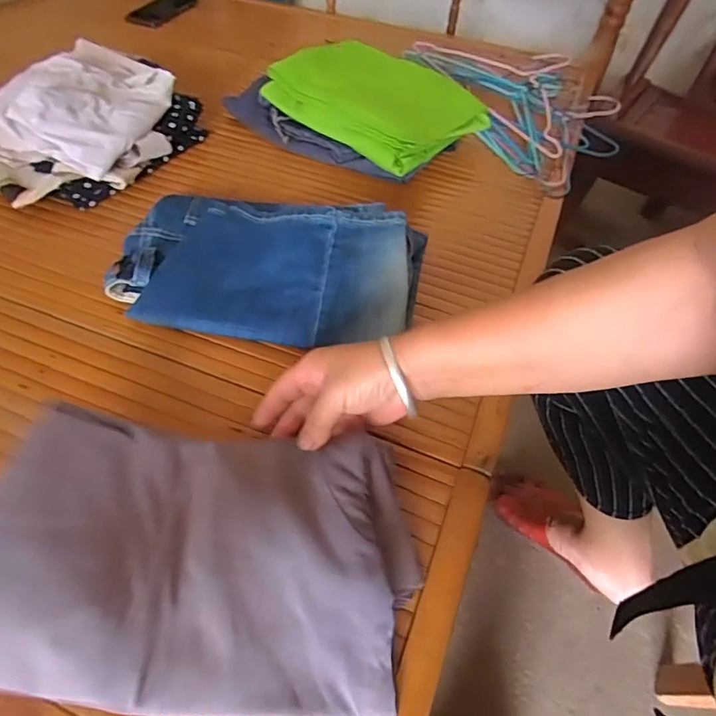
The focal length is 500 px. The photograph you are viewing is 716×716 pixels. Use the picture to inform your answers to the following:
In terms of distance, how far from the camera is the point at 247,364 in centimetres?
47.2

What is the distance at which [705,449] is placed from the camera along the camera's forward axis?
39.6 centimetres

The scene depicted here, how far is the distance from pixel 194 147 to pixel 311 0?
3.564 feet

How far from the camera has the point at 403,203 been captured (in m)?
0.647

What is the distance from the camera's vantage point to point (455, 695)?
1.919 ft

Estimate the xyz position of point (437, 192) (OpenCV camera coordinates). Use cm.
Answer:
(10.8, -22.5, 67.8)

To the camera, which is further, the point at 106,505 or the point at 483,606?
the point at 483,606

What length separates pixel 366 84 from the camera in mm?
690

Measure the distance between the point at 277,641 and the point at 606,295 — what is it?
0.302m

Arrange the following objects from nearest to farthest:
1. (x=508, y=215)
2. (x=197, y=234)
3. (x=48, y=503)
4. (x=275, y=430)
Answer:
1. (x=48, y=503)
2. (x=275, y=430)
3. (x=197, y=234)
4. (x=508, y=215)

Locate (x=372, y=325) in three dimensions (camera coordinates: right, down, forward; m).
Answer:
(0.014, -0.031, 0.477)

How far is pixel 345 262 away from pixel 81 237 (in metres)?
0.316

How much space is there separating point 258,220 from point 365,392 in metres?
0.300

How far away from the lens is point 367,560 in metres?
0.328

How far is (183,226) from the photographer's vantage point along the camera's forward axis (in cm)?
56.5

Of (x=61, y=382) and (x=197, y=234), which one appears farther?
(x=197, y=234)

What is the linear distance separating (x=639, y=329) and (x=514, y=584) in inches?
19.43

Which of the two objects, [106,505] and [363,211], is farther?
[363,211]

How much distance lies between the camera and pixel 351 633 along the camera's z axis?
317 mm

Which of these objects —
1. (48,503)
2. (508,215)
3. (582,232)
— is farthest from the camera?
(582,232)

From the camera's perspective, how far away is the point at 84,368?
0.460 m

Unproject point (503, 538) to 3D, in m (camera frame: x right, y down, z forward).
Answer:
(0.207, 0.258, 0.712)

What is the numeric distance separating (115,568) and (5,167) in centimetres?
51.3
